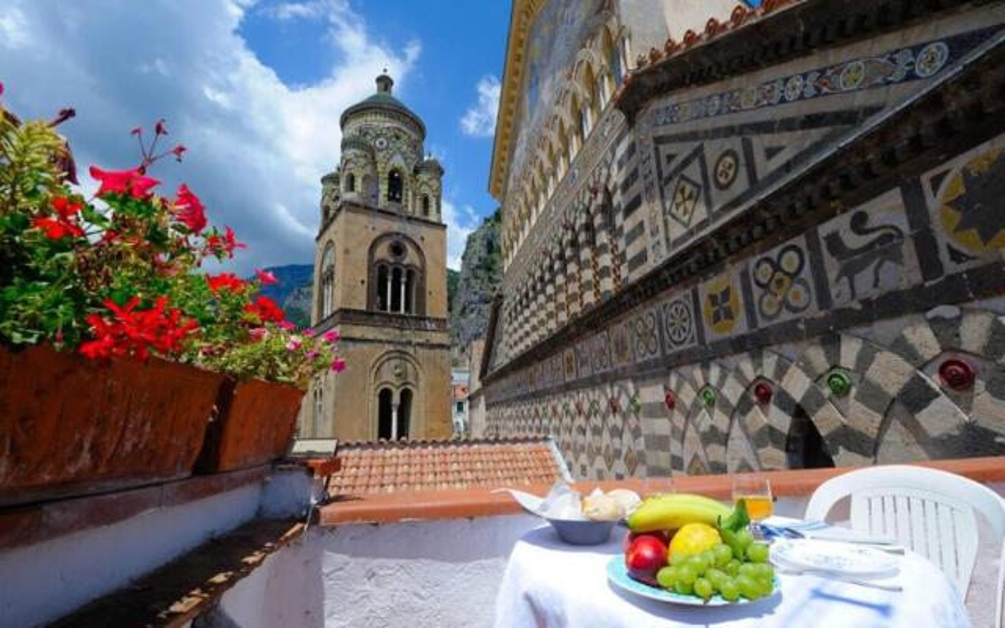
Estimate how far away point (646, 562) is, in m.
1.332
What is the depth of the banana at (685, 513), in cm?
146.9
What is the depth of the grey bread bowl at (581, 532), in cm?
169.3
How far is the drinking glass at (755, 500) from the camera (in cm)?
187.6
